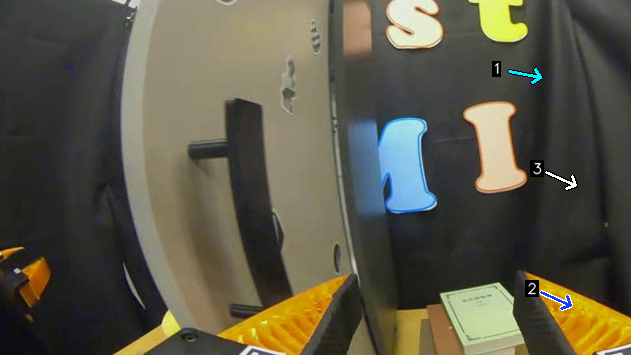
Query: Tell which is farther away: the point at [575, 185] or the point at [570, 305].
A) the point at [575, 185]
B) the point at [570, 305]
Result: A)
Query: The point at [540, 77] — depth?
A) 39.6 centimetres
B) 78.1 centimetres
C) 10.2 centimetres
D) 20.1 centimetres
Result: B)
